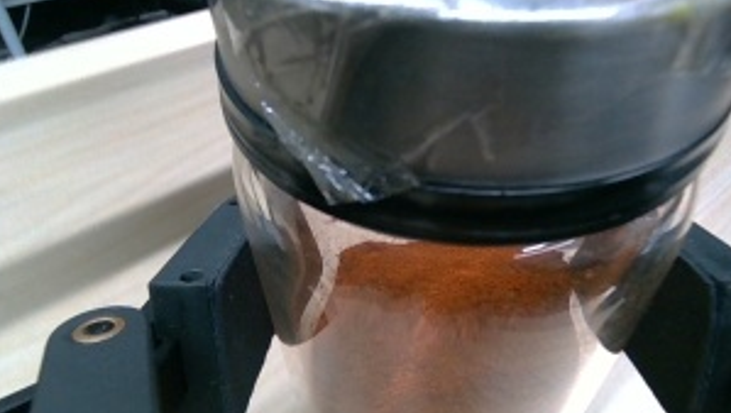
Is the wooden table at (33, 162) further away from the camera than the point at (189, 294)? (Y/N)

Y

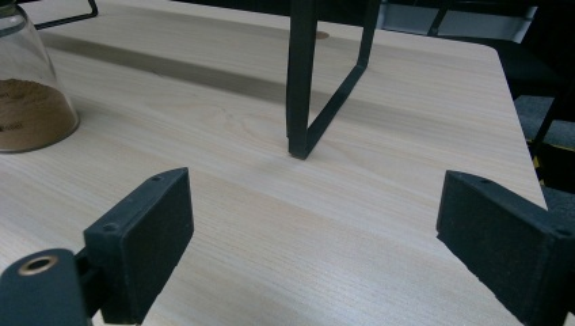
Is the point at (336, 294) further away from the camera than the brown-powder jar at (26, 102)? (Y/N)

N

